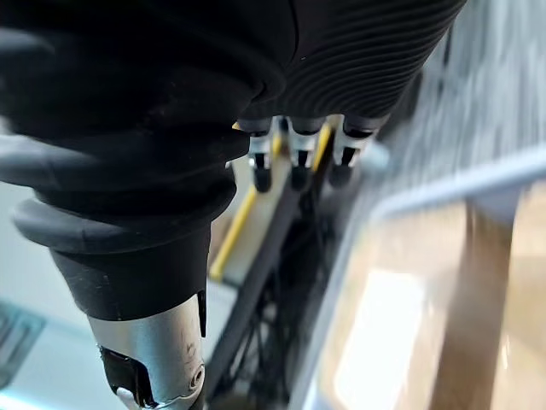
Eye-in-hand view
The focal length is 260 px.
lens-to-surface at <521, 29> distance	82.7 centimeters.
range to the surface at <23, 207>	5.6 centimeters.
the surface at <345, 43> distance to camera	6.7 centimeters.
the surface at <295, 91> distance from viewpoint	8.7 centimeters.
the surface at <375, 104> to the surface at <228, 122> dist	6.4 centimeters.
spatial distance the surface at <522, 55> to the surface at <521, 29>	13.0 centimeters.
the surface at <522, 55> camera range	79.0 centimeters.
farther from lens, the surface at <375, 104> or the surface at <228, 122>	The surface at <375, 104>.
